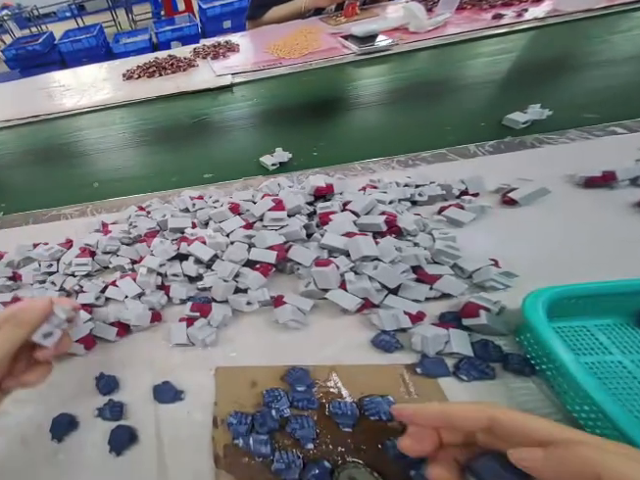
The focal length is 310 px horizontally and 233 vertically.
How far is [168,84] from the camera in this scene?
2.093ft

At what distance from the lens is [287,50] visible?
76.7cm

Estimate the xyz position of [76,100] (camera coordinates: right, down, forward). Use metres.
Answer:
(-0.544, -0.453, 0.592)

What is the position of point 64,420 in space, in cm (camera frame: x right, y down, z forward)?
(-18.1, 18.6, 17.8)

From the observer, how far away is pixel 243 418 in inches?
8.29

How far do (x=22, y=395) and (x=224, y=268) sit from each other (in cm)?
22.7

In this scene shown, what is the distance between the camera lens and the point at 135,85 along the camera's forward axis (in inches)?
25.35

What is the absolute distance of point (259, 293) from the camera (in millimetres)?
277

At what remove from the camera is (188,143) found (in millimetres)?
544

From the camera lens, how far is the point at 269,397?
0.223m

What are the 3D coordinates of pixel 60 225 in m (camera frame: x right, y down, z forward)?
(-0.308, -0.026, 0.302)

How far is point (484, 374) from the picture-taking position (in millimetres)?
278

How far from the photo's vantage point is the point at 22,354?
0.442 ft

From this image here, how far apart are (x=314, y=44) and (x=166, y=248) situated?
0.829 meters

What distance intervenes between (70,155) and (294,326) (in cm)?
56.5

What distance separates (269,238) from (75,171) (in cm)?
45.5
